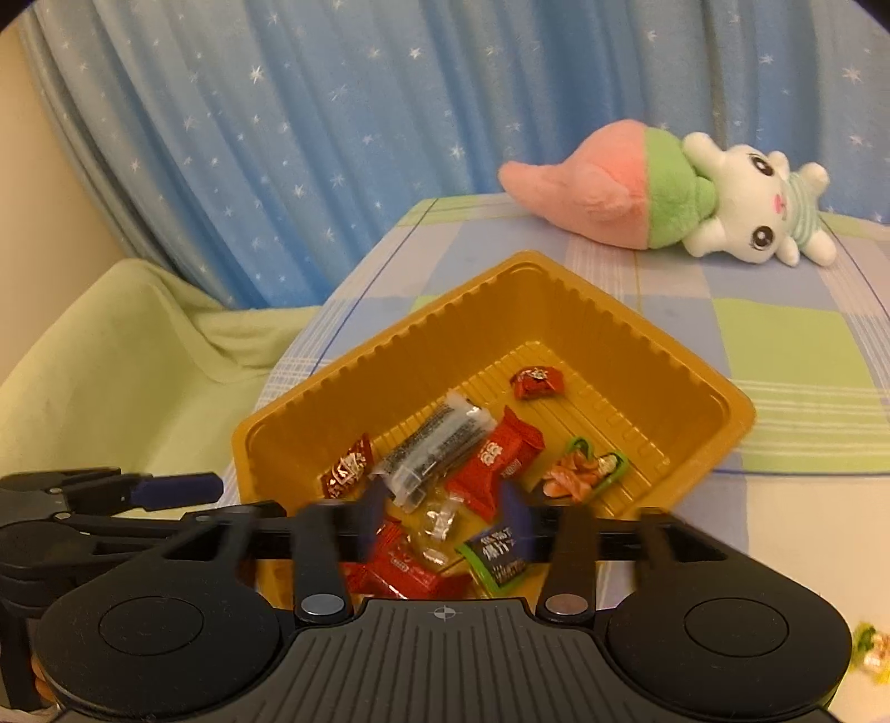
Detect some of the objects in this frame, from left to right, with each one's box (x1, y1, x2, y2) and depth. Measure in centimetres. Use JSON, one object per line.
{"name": "green fabric chair", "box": [0, 260, 317, 476], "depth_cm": 92.7}
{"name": "yellow plastic basket", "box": [233, 252, 754, 517], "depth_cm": 25.0}
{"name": "brown candy wrapper", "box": [320, 434, 374, 499], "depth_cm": 28.3}
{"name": "red candy wrapper", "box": [344, 518, 472, 600], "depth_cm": 21.3}
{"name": "clear plastic snack packet", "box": [371, 390, 496, 513], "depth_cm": 27.0}
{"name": "clear plastic snack packet", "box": [408, 488, 463, 571], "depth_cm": 25.1}
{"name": "red candy wrapper", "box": [446, 407, 545, 522], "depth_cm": 24.1}
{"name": "green snack packet", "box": [456, 524, 527, 595], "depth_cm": 20.3}
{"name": "plush bunny toy", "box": [499, 120, 837, 266], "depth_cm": 30.8}
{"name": "red candy wrapper", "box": [510, 367, 565, 400], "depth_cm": 29.0}

